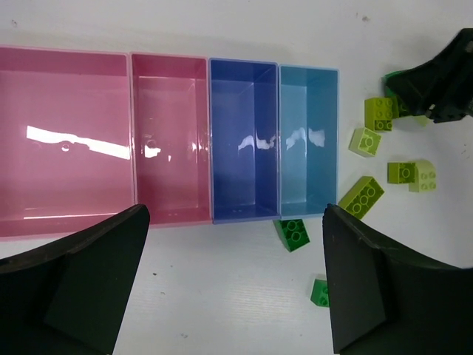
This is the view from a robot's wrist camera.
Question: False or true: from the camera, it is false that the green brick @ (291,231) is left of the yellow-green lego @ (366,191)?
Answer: false

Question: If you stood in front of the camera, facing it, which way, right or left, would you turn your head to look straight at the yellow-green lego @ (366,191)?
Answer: left

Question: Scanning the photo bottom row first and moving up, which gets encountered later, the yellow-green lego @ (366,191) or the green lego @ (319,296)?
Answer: the yellow-green lego

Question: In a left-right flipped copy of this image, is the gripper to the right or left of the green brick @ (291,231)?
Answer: right

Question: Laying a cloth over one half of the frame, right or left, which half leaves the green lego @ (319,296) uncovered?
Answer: left

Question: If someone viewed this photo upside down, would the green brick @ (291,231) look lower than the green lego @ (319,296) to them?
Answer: yes

